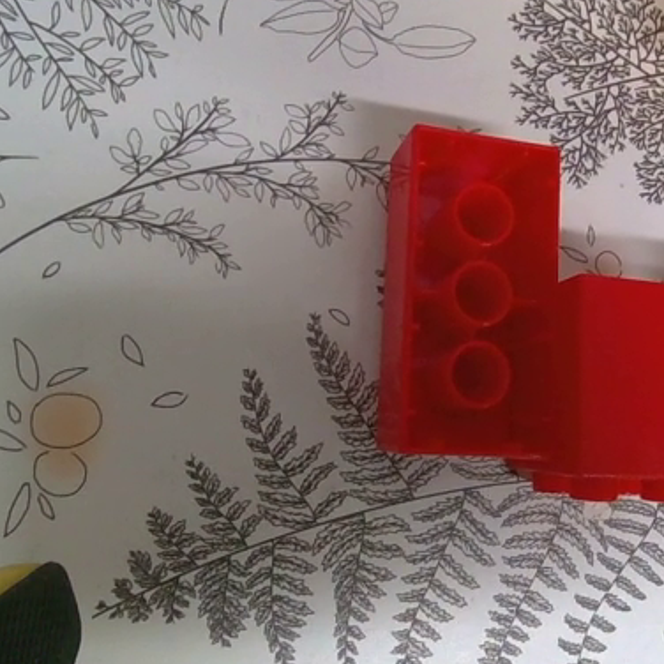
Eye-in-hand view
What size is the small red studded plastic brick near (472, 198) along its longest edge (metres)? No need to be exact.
0.06 m
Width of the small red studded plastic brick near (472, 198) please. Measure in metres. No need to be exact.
0.03 m
